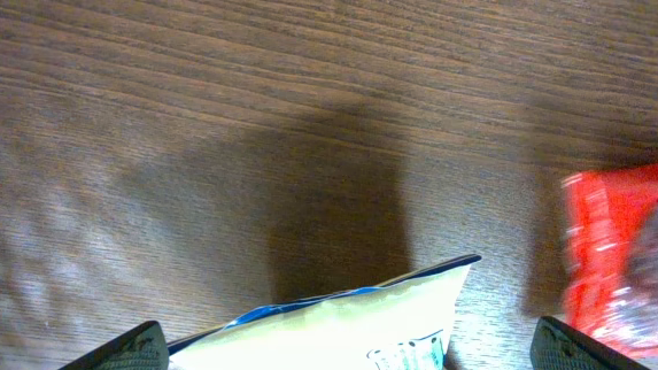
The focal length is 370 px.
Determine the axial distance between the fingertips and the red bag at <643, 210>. Estimated 8.7 cm.
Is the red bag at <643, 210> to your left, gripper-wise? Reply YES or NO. NO.
